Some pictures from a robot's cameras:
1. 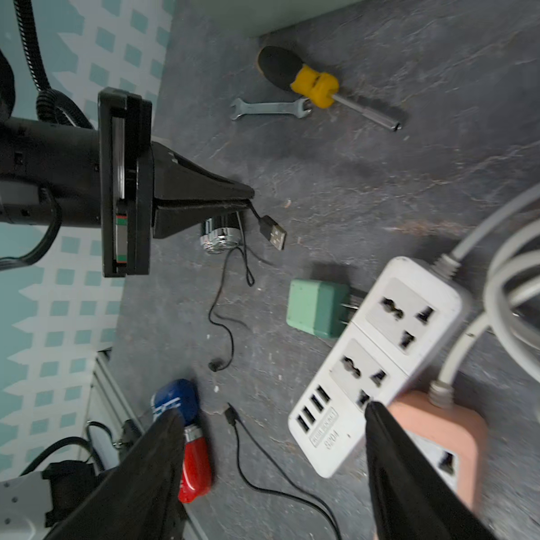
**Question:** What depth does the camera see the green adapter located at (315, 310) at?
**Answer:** 9.5 in

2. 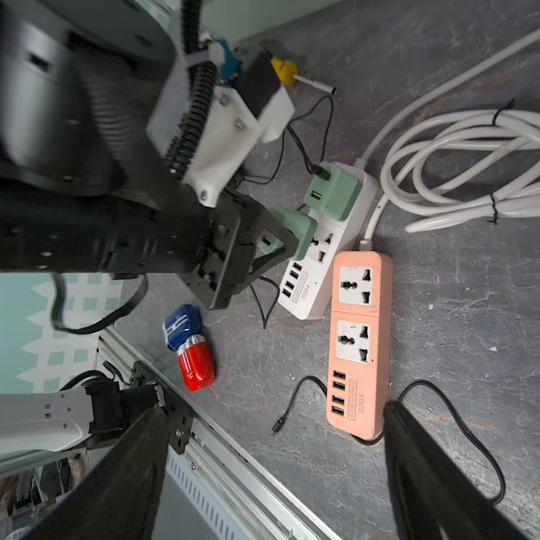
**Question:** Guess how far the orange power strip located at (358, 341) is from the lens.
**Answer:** 11.1 in

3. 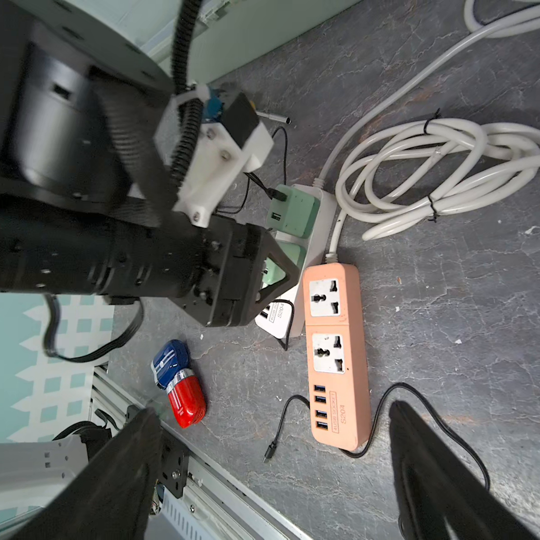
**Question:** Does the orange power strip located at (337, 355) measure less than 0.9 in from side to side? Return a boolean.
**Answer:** false

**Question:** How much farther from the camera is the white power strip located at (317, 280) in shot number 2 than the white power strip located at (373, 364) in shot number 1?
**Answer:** 4.6 in

